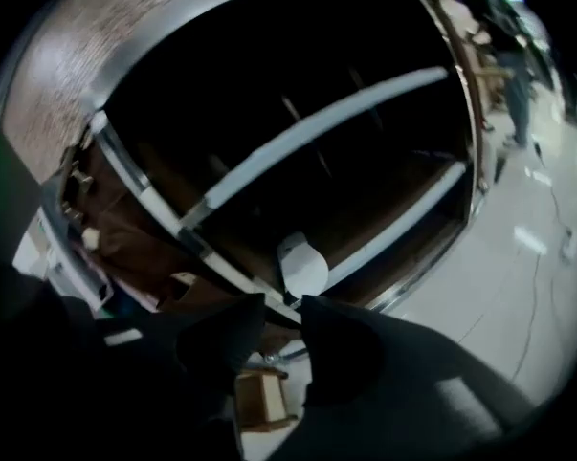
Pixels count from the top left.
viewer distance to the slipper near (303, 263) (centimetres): 36
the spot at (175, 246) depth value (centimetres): 20
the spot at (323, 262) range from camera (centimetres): 33
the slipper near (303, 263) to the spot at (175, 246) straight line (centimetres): 28
